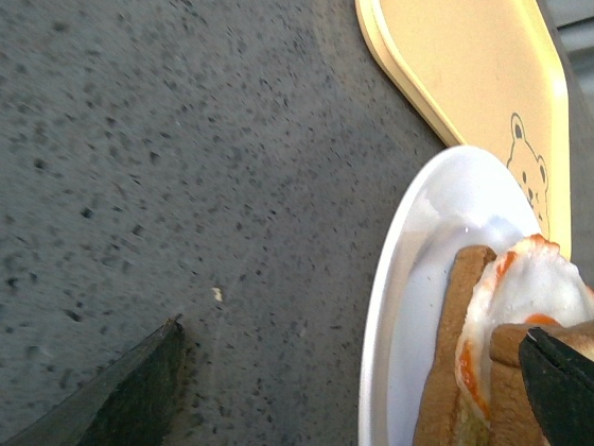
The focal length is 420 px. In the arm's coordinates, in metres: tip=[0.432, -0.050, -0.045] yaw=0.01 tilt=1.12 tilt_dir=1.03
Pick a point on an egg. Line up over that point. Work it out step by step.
Egg: pixel (533, 297)
Where the gripper would land: (258, 347)
Offset right in the picture: about 0.119 m
Offset up in the picture: about 0.031 m
Picture right, in the arm's axes = (cos(yaw), sin(yaw)) = (cos(0.01), sin(0.01)) = (1.000, 0.010)
Picture up, in the arm's axes = (-sin(yaw), cos(yaw)) = (-0.010, 1.000)
Move = offset right * picture right + offset up * picture up = 0.119 * (1.000, 0.010) + 0.031 * (-0.010, 1.000) = (0.119, 0.032) m
Target = tip + move = (0.432, -0.050) + (0.119, 0.032) = (0.551, -0.018) m
Distance to move = sqrt(0.119^2 + 0.032^2) = 0.123 m
Lined up before the move (within 0.02 m)? 0.123 >= 0.02, so no
